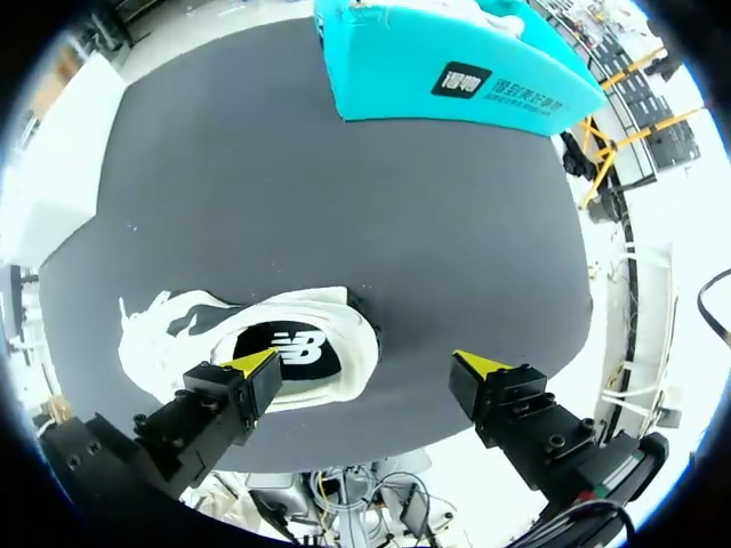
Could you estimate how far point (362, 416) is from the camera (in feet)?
0.77

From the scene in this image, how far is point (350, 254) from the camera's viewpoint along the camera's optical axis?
0.24m

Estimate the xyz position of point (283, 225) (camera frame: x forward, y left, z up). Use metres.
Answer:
(0.231, 0.084, 0.044)

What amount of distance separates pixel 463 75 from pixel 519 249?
8.80 inches

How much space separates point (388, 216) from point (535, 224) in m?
0.22

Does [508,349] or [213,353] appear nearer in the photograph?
[213,353]

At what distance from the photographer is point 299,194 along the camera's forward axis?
0.23m

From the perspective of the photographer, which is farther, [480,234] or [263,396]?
[480,234]

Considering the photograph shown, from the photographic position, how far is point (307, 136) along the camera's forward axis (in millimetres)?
237

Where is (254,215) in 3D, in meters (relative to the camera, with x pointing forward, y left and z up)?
(0.226, 0.117, 0.056)

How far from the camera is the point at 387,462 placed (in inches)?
28.90

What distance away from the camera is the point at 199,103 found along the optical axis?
0.21m

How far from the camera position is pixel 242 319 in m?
0.14

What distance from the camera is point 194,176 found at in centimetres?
21.5

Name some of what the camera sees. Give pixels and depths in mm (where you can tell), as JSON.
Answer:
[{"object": "shoe", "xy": [246, 320], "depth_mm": 143}, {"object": "dark insole", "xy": [286, 348]}, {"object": "teal box", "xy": [457, 57]}]

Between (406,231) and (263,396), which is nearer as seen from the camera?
(263,396)

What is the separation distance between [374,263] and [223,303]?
0.536 ft

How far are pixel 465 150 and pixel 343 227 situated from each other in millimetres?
190
